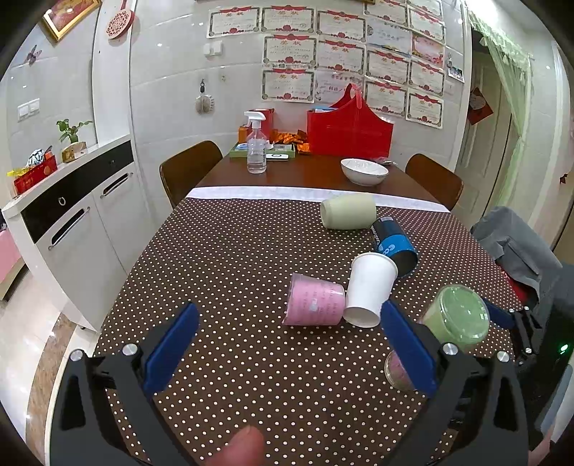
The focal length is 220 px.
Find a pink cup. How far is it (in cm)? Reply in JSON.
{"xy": [313, 304], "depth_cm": 25.5}
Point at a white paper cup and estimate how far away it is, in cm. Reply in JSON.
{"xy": [369, 289], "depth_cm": 26.9}
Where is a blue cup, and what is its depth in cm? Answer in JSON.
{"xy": [394, 246], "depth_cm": 33.5}
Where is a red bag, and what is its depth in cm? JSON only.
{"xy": [349, 127], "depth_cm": 89.9}
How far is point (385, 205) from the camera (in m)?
0.578
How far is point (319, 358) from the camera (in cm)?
24.6
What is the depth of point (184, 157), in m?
0.756
